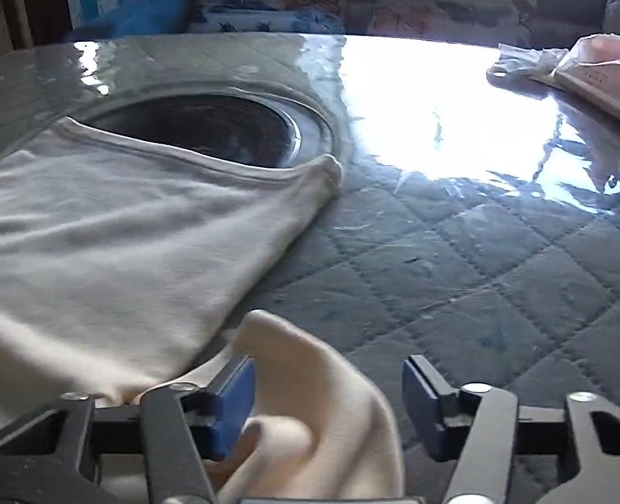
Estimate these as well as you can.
Prompt: At which pixel can you see the round dark inset, and how far away, in millimetres? Don't guess: give 'unknown' if it isn't shown.
Response: (204, 128), 397 millimetres

Prompt: Depth estimate for the quilted grey table at (557, 291), please. I need it in millimetres. Don't guess: give 'unknown' if it isn't shown.
Response: 225 millimetres

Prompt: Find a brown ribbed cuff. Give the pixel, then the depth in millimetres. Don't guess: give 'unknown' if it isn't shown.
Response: unknown

